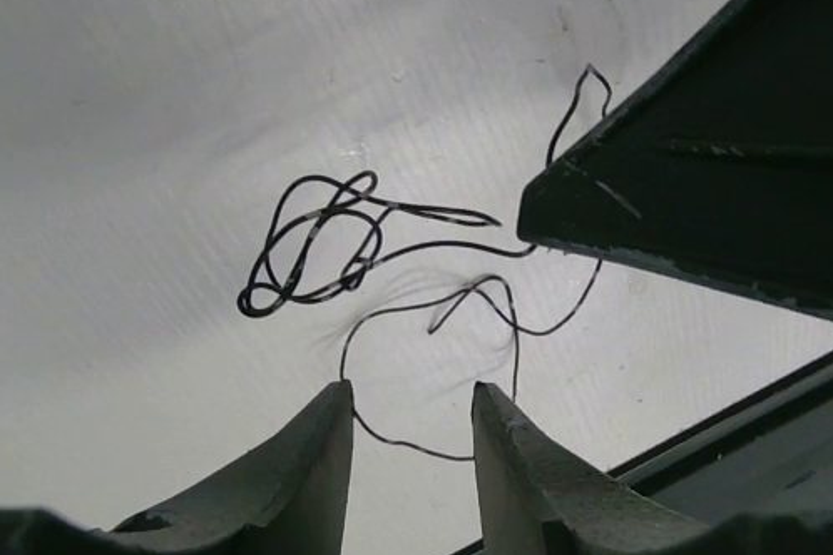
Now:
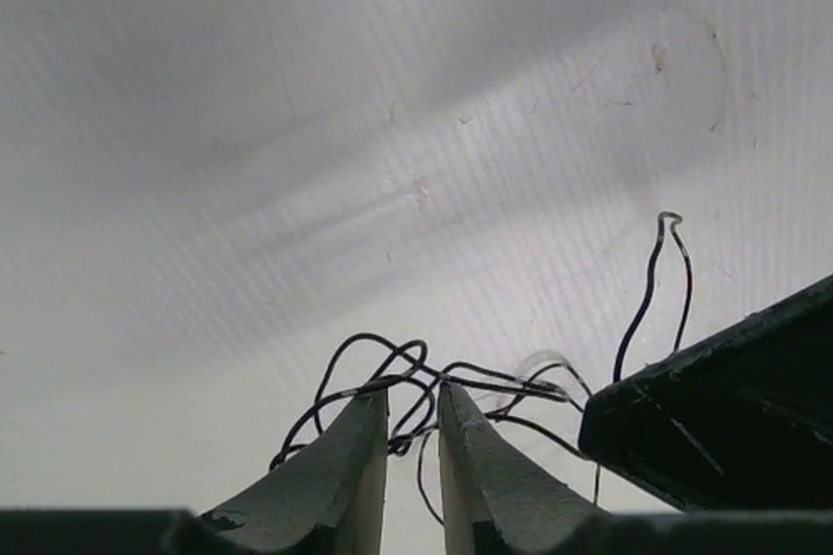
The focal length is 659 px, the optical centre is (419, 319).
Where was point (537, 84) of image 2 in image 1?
[460, 44]
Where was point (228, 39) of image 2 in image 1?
[176, 5]
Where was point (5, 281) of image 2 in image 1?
out of view
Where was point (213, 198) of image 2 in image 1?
[167, 160]
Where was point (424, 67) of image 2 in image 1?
[358, 30]
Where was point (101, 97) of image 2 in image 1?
[55, 64]
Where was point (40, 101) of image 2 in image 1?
out of view
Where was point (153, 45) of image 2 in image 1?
[105, 12]
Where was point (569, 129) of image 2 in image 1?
[491, 85]
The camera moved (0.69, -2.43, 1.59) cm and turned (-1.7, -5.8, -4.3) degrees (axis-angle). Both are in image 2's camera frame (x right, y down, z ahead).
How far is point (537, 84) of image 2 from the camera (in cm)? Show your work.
In image 1: (460, 44)
Lens distortion: small
Corrected for the turn = (460, 44) rotated by (1.7, 5.8, 4.3) degrees = (550, 23)
Disparity in y = 23 - 84 = -61 px
Pixels from centre = 23 - 319 = -296 px
Depth = (focal length * move down - pixels from centre * move ahead) / disparity = (659 * (-2.43) - (-296) * 1.59) / (-61) = (-1601.37 - (-470.64)) / (-61) = -1130.73 / (-61) = 18.5 cm
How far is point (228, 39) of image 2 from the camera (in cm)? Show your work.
In image 1: (176, 5)
Lens distortion: small
Corrected for the turn = (176, 5) rotated by (1.7, 5.8, 4.3) degrees = (270, -24)
Disparity in y = -24 - 39 = -63 px
Pixels from centre = -24 - 319 = -343 px
Depth = (focal length * move down - pixels from centre * move ahead) / disparity = (659 * (-2.43) - (-343) * 1.59) / (-63) = (-1601.37 - (-545.37)) / (-63) = -1056 / (-63) = 16.8 cm
